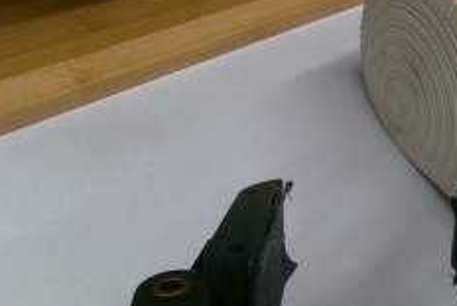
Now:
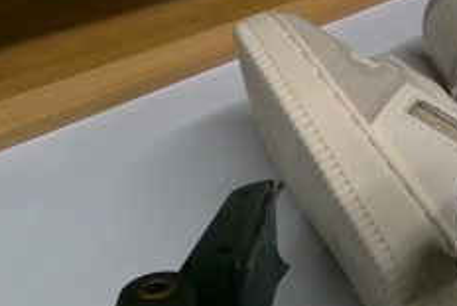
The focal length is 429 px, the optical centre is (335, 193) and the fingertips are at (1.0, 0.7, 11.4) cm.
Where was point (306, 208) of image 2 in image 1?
[421, 157]
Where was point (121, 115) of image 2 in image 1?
[223, 65]
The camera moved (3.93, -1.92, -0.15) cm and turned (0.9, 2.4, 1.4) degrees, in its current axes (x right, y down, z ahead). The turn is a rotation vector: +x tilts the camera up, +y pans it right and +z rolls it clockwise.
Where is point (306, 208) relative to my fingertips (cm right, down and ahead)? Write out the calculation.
In image 1: (421, 157)
Lens distortion: small
Corrected for the turn = (421, 157) rotated by (-0.9, -2.4, -1.4) degrees = (402, 162)
Shift in x = 402 - 306 = 96 px
Pixels from centre = 402 - 335 = 67 px
Depth = (focal length · move right - pixels from centre · move ahead) / shift = (429 · 3.93 - 67 · (-0.15)) / 96 = (1685.97 - (-10.05)) / 96 = 1696.02 / 96 = 17.7 cm
Right of the camera = (x - centre x) · depth / focal length = (306 - 335) · 17.7 / 429 = -1.2 cm
Down from the camera = (y - centre y) · depth / focal length = (208 - 193) · 17.7 / 429 = 0.6 cm
Offset = (right, down, depth) - fingertips = (-1.2, 0.6, 17.7) - (1.0, 0.7, 11.4) = (-2.2, -0.1, 6.3) cm
Between the fingers? no
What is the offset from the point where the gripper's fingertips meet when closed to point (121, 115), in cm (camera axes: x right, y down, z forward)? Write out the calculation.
In image 1: (223, 65)
Lens distortion: small
Corrected for the turn = (223, 65) rotated by (-0.9, -2.4, -1.4) degrees = (201, 74)
Shift in x = 201 - 121 = 80 px
Pixels from centre = 201 - 335 = -134 px
Depth = (focal length · move right - pixels from centre · move ahead) / shift = (429 · 3.93 - (-134) · (-0.15)) / 80 = (1685.97 - 20.1) / 80 = 1665.87 / 80 = 20.8 cm
Right of the camera = (x - centre x) · depth / focal length = (121 - 335) · 20.8 / 429 = -10.4 cm
Down from the camera = (y - centre y) · depth / focal length = (115 - 193) · 20.8 / 429 = -3.8 cm
Offset = (right, down, depth) - fingertips = (-10.4, -3.8, 20.8) - (1.0, 0.7, 11.4) = (-11.4, -4.5, 9.4) cm
Between the fingers? no
